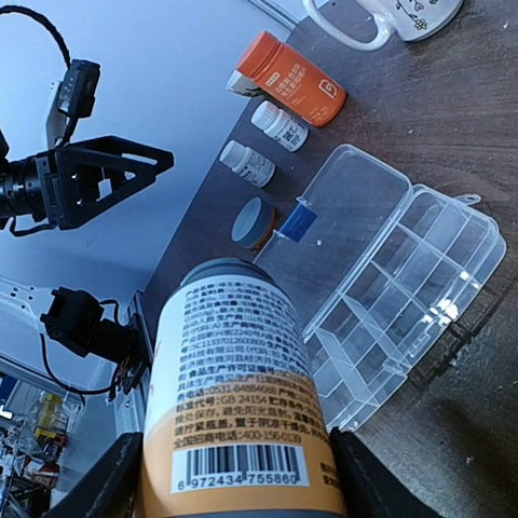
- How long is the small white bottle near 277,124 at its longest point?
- Around 0.063 m.
